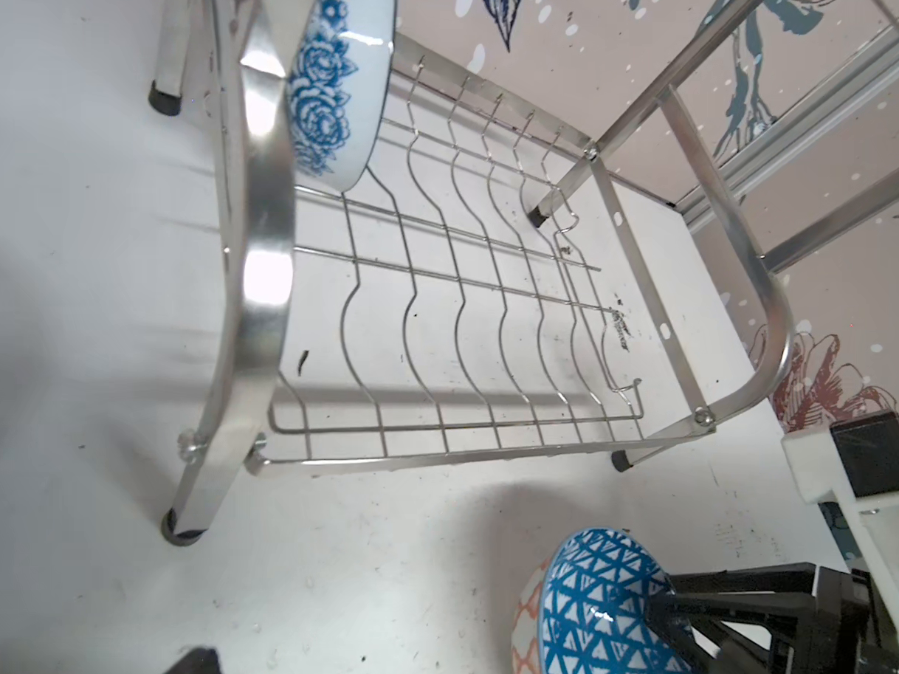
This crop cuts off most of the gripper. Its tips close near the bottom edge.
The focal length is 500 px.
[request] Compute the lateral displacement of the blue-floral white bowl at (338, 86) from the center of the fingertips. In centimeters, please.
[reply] 4.5 cm to the left, more or less.
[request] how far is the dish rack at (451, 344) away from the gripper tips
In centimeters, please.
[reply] Distance is 25.6 cm.
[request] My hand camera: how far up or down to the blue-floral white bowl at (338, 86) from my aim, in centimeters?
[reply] 9.8 cm up relative to the gripper axis.
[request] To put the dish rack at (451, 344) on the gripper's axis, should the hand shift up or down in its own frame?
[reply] Shift down.
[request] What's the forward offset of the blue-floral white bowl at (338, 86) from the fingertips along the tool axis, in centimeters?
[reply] 16.4 cm in the pointing direction.
